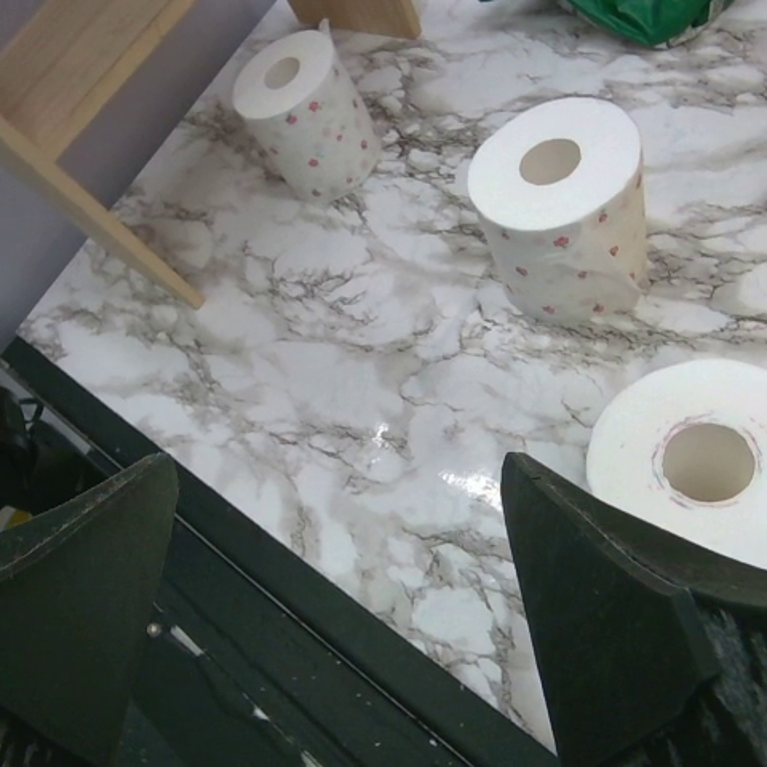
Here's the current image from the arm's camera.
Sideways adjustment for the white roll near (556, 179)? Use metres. For the white roll near (556, 179): 0.139 metres right.
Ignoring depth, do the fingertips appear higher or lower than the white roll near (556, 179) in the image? In the image, the fingertips appear lower than the white roll near (556, 179).
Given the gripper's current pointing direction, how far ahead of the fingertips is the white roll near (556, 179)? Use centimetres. Roughly 29.2 centimetres.
